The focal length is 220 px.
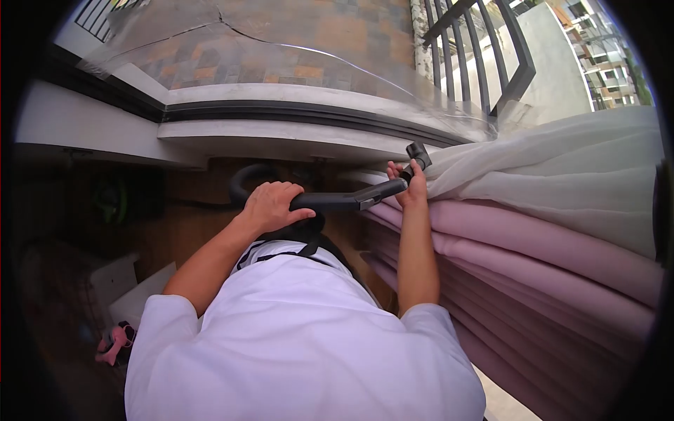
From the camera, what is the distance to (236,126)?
0.633m

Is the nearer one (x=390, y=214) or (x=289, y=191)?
(x=289, y=191)

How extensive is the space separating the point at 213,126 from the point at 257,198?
44.5 cm

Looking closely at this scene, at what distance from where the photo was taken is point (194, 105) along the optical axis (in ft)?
1.912

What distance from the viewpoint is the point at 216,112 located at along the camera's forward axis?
0.611m

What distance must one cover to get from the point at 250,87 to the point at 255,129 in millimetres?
168

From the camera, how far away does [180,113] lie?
1.895 ft

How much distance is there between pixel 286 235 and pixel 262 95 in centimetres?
49.8

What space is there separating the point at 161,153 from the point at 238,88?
0.445 m

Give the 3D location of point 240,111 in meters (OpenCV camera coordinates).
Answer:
(-0.343, -0.346, 0.631)

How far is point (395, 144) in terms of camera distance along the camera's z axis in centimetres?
73.8

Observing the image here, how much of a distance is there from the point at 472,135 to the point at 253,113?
0.776 meters

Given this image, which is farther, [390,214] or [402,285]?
[390,214]

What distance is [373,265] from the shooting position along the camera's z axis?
1277 millimetres

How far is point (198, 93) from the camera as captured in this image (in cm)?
58.3

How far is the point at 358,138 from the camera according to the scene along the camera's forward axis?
2.350 feet

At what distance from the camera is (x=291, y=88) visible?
0.656 meters

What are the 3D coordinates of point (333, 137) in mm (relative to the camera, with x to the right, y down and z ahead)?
(-23, -253, 707)

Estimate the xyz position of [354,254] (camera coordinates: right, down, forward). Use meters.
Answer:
(0.093, 0.266, 1.346)

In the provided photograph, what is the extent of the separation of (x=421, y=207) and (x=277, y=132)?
51.0 centimetres
